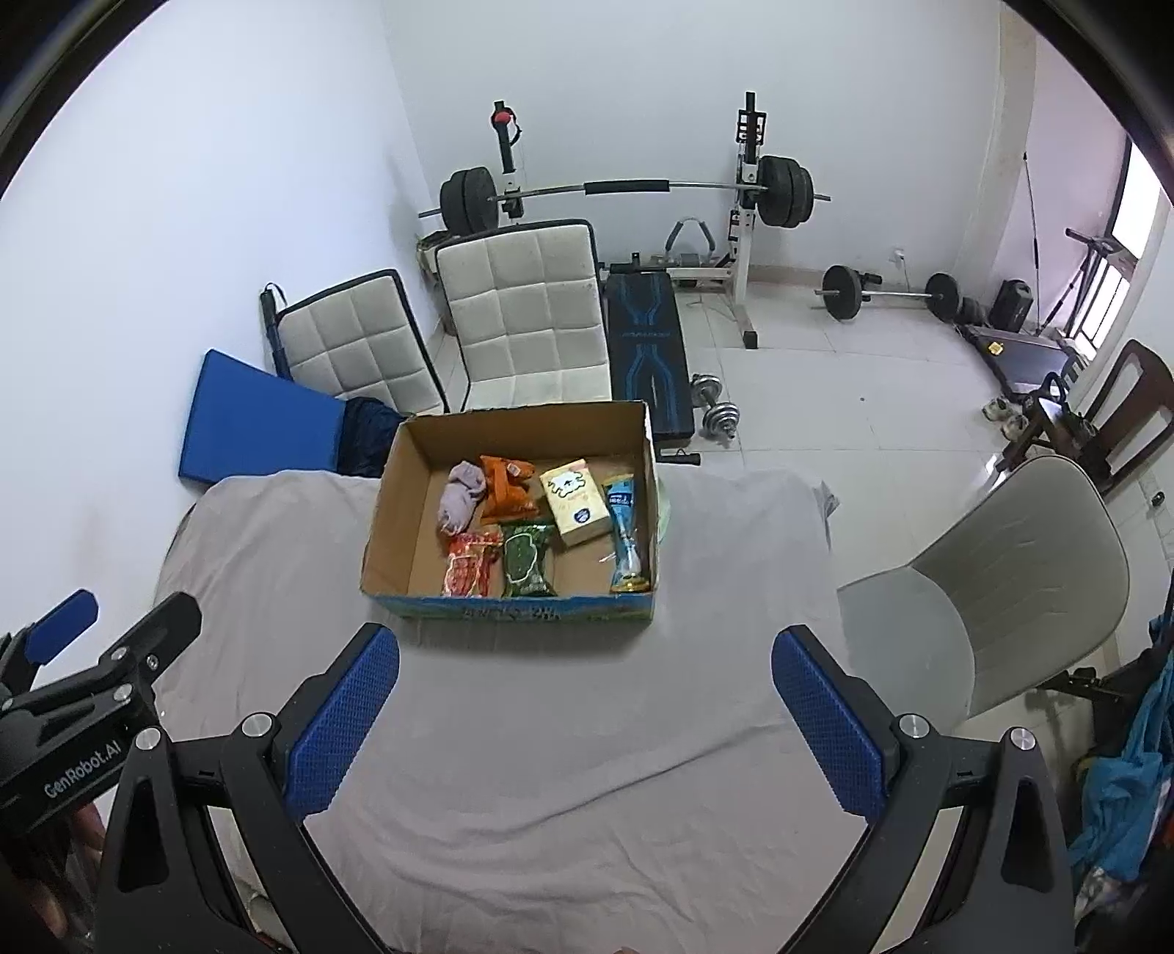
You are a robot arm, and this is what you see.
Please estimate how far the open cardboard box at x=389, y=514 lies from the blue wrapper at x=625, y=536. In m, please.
Just about 0.296m.

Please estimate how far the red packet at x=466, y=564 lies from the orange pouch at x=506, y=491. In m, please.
Just about 0.107m.

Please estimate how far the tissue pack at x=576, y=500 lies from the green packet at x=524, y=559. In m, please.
Just about 0.094m.

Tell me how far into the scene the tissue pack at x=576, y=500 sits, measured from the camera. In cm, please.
That's 54.6cm.

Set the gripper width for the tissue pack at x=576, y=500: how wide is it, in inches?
I'd estimate 2.5in.

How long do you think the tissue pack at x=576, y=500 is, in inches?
I'd say 3.9in.

